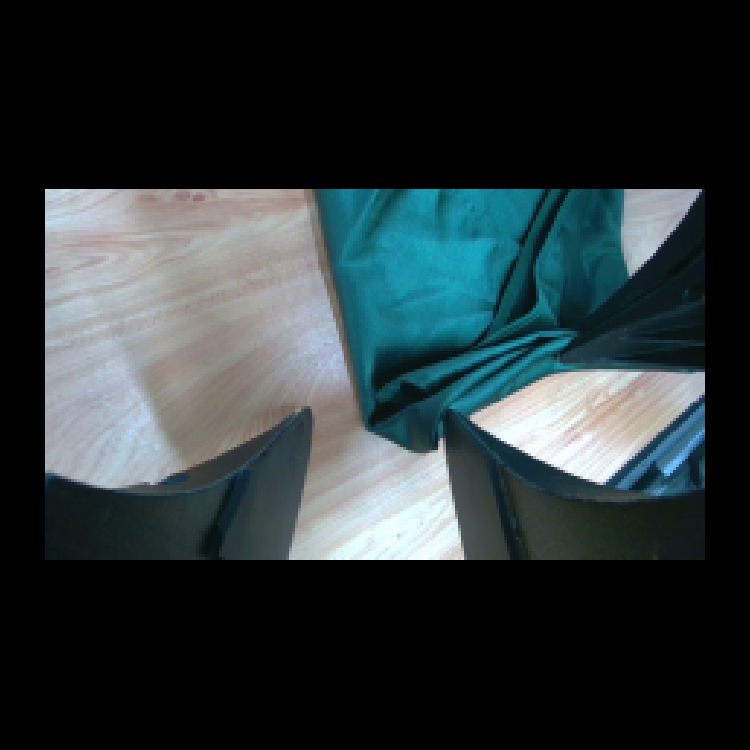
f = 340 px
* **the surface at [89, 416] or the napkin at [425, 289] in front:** the surface at [89, 416]
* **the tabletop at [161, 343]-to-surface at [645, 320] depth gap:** 0.045 m
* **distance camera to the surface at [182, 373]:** 0.133 m
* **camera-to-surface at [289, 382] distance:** 0.153 m
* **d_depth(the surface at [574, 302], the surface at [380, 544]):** 0.052 m
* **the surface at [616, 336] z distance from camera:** 0.190 m
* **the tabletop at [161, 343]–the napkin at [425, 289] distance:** 0.125 m
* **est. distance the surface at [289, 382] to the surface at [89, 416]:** 0.073 m
